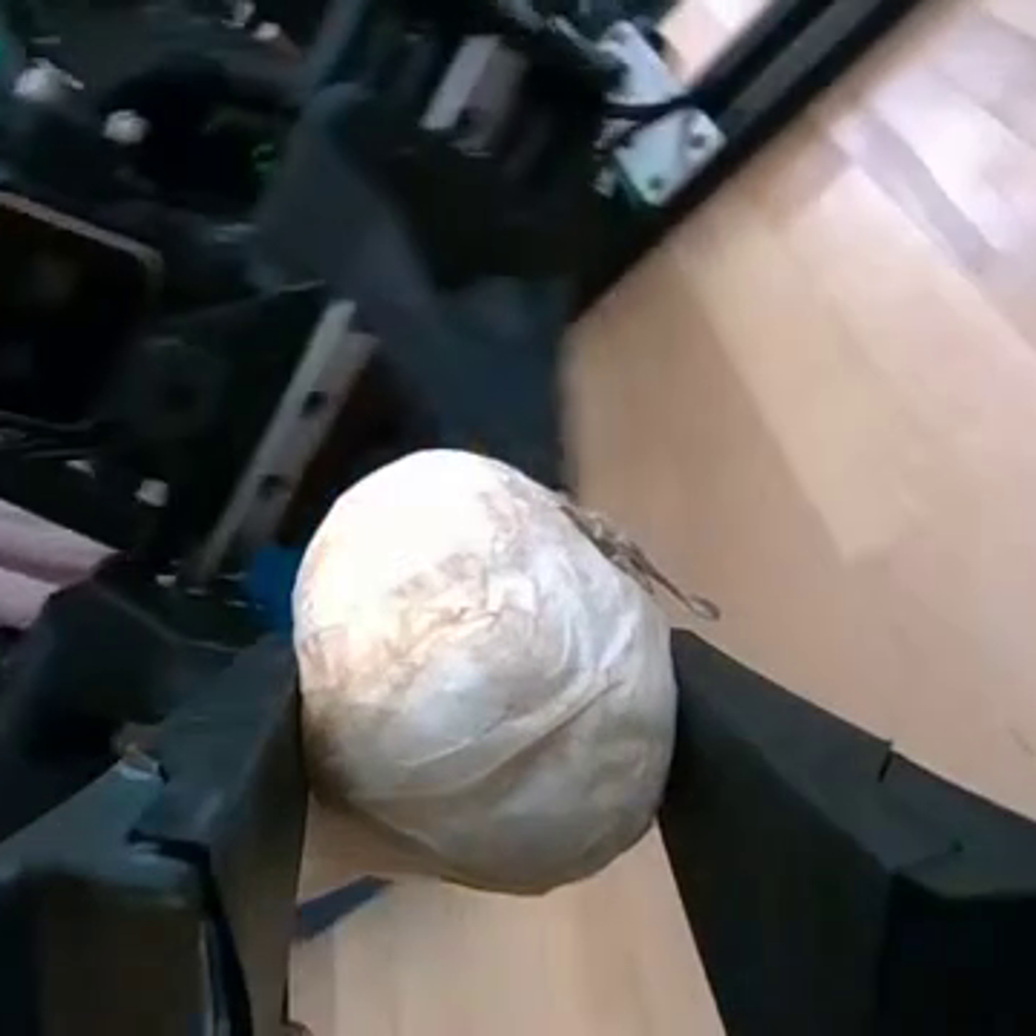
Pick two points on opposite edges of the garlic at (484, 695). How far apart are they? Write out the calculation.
Physical size ≈ 4.3 cm
Edges: (484, 456), (484, 890)
Size in the image = 890 − 456 = 434 px
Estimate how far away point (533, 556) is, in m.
0.088
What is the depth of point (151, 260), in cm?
18.8
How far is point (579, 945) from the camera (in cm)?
39.1
